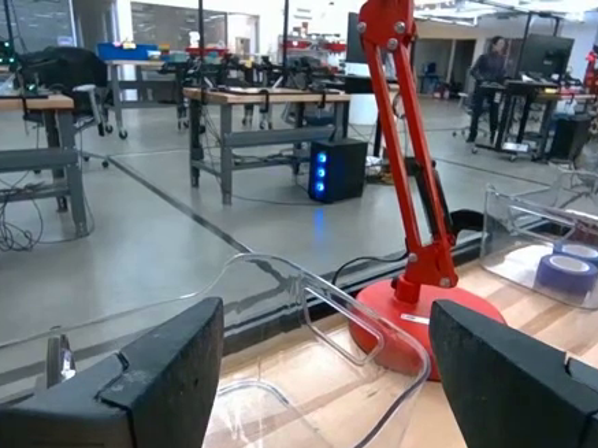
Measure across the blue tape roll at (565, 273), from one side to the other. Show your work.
Physical span ≈ 4.7 cm
Edge pixels: (563, 293), (571, 256)
Span in pixels = √((571 − 563)² + (293 − 256)²) = 38 px
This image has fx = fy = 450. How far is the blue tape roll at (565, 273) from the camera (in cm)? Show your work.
Distance from the camera = focal length × physical span / span in pixels = 450 × 4.7 / 38 = 55.7 cm
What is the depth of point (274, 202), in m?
3.62
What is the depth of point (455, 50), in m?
4.68
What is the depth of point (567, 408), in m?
0.06
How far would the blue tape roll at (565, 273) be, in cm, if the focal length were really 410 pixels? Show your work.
Distance from the camera = focal length × physical span / span in pixels = 410 × 4.7 / 38 = 50.7 cm
